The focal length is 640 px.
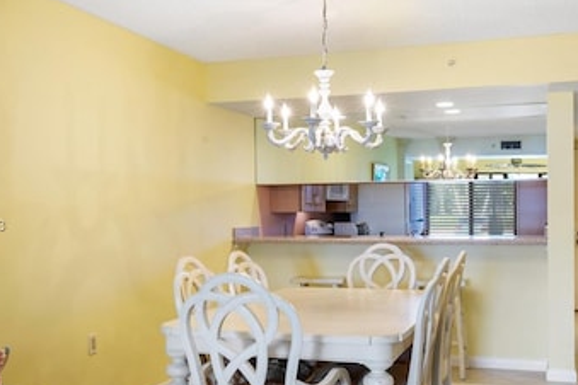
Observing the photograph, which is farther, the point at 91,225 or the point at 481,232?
the point at 481,232

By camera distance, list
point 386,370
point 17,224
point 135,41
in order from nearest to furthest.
point 386,370 → point 17,224 → point 135,41

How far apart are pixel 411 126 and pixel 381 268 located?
123 cm

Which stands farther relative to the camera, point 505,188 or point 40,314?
point 505,188

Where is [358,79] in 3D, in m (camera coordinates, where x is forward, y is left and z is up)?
(4.58, -0.51, 0.81)

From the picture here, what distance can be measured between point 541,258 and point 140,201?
291 cm

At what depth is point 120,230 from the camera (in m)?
3.92

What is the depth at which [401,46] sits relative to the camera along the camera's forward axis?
4.43 m

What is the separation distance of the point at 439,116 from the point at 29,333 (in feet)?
11.3

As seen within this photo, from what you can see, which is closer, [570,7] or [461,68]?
[570,7]

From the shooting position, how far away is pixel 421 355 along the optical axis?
256 cm

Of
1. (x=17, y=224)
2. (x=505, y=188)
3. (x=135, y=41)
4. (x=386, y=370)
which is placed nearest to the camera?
(x=386, y=370)

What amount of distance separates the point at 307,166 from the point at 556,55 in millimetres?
2267

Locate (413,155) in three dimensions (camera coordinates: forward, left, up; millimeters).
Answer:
(5420, -1075, 311)

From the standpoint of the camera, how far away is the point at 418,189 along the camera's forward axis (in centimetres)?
523

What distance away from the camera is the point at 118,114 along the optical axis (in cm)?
394

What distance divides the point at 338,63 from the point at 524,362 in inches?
103

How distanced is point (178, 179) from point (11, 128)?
1.45m

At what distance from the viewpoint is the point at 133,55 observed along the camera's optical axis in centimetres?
411

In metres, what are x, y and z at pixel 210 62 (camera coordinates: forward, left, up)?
(4.90, 0.58, 0.97)

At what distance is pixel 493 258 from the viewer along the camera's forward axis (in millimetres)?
4738

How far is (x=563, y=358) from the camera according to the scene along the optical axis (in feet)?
13.9

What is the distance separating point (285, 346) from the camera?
7.84 ft
